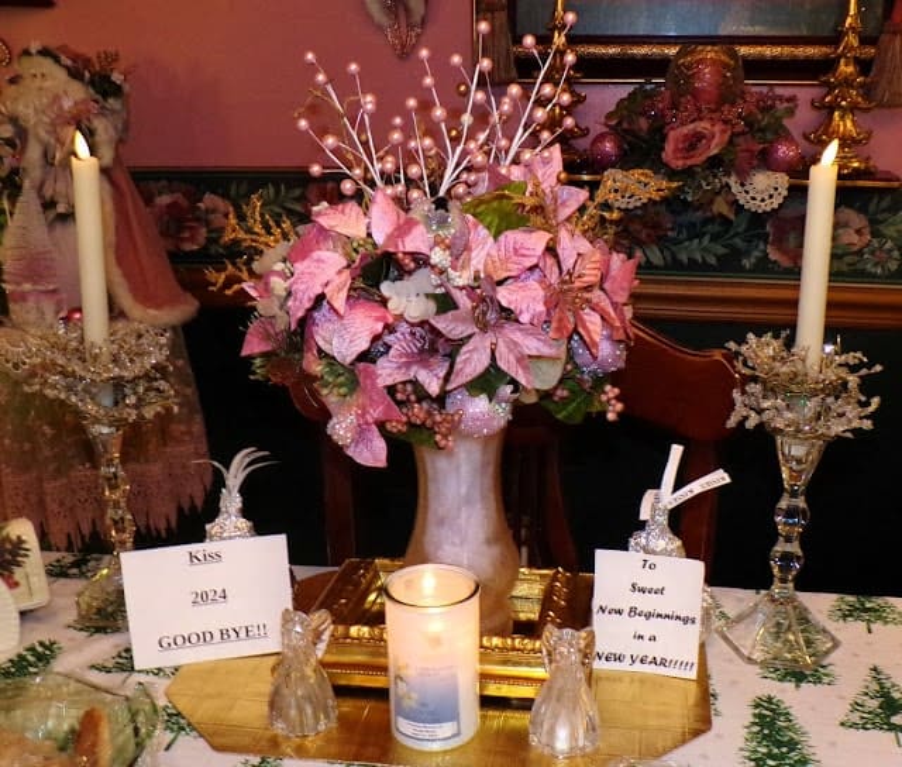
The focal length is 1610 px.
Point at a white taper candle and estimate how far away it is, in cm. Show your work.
Location: (818, 255)
Endpoints: (809, 368), (835, 140)
Size in pixels = sqrt((835 - 809)**2 + (368 - 140)**2) = 229 px
Actual size ~ 19.0 cm
Depth = focal length * actual size / size in pixels = 1610 * 19.0 / 229 = 133.6 cm
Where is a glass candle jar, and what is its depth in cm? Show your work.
Location: (433, 654)
Endpoints: (430, 564), (436, 750)
Size in pixels = sqrt((436 - 430)**2 + (750 - 564)**2) = 186 px
Actual size ~ 14.3 cm
Depth = focal length * actual size / size in pixels = 1610 * 14.3 / 186 = 123.8 cm
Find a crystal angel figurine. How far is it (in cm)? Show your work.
Location: (302, 677)
Endpoints: (299, 735), (305, 614)
Size in pixels = sqrt((305 - 299)**2 + (735 - 614)**2) = 121 px
Actual size ~ 9.6 cm
Depth = focal length * actual size / size in pixels = 1610 * 9.6 / 121 = 127.7 cm
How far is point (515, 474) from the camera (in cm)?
181.7
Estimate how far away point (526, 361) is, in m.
1.24
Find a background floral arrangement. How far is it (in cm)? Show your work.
Location: (441, 272)
Endpoints: (331, 433), (572, 14)
Size in pixels = sqrt((572 - 331)**2 + (433 - 14)**2) = 483 px
Actual size ~ 38.0 cm
Depth = focal length * actual size / size in pixels = 1610 * 38.0 / 483 = 126.7 cm
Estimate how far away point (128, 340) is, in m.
1.40
